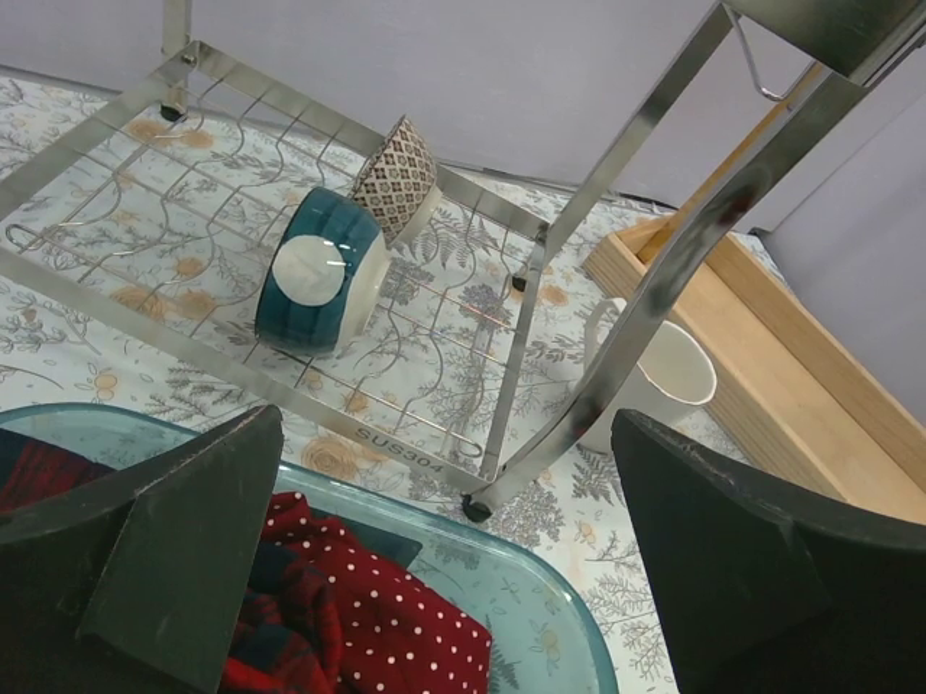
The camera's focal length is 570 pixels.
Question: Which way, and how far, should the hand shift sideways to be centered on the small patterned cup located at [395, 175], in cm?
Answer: Left 4.2 centimeters

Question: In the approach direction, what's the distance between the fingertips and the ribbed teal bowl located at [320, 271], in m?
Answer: Around 0.170 meters

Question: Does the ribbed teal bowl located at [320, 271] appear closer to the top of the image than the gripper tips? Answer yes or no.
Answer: Yes

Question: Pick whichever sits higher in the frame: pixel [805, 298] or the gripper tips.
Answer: Pixel [805, 298]

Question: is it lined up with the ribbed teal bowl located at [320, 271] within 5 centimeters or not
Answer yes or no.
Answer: No

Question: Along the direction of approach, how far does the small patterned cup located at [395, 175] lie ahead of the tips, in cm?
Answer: Around 28.7 centimeters

